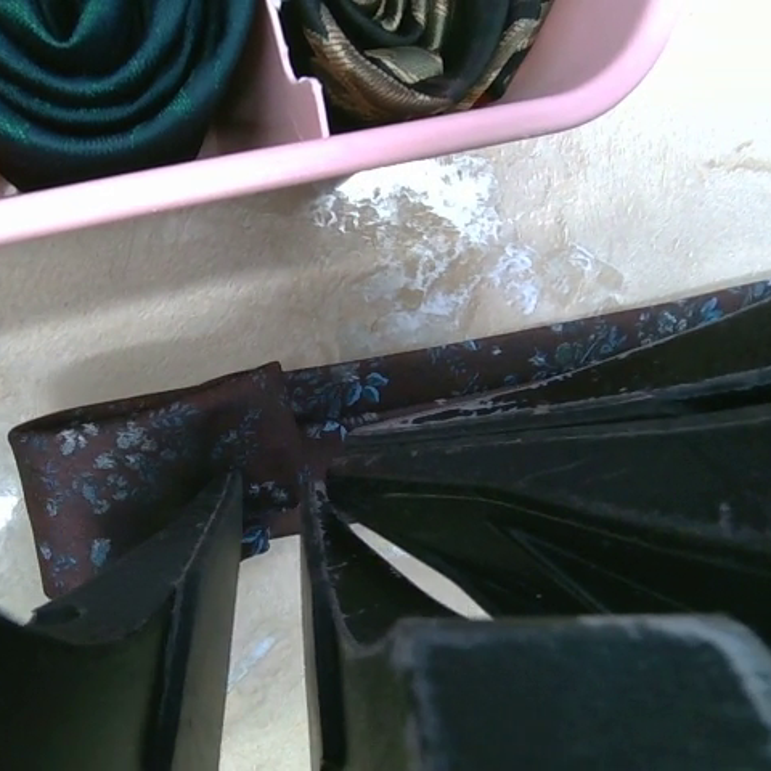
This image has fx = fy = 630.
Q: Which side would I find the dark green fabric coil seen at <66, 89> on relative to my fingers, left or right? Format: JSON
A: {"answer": "left"}
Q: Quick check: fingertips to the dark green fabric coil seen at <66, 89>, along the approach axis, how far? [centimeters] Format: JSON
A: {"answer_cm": 1.1}
